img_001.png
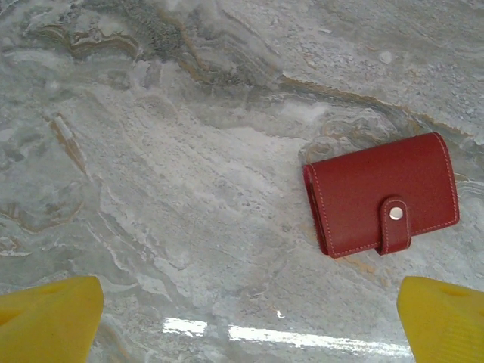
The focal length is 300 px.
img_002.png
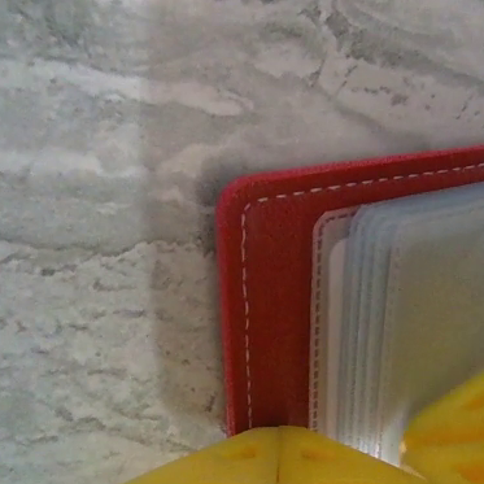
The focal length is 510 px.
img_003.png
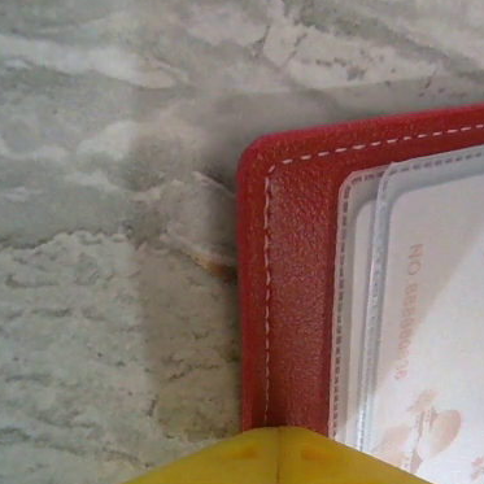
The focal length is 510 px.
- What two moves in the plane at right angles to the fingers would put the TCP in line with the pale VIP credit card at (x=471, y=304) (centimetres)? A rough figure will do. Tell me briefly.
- Approximately 4 cm to the right and 2 cm up.
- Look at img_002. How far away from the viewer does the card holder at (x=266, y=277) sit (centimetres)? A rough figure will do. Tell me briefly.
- 8 cm or so.
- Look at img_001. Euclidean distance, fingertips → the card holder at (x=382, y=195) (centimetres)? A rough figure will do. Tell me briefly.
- Roughly 16 cm.
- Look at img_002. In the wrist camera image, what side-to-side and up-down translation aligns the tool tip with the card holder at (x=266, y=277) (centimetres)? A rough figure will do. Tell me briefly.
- Just 0 cm to the left and 4 cm up.
